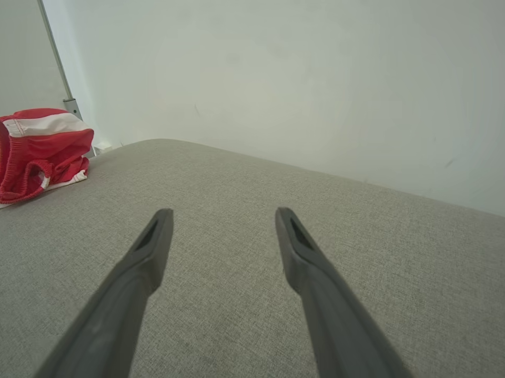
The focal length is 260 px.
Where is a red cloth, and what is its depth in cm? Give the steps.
Position in the image: (45, 138)
Endpoints: (35, 195), (46, 109)
Size in the image = √((46 − 35)² + (195 − 109)²) = 87 px
Real size ≈ 12.3 cm
Depth = focal length × real size / size in the image = 260 × 12.3 / 87 = 36.8 cm
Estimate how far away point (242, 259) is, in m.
0.220
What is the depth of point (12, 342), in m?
0.182
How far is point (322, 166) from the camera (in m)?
0.525
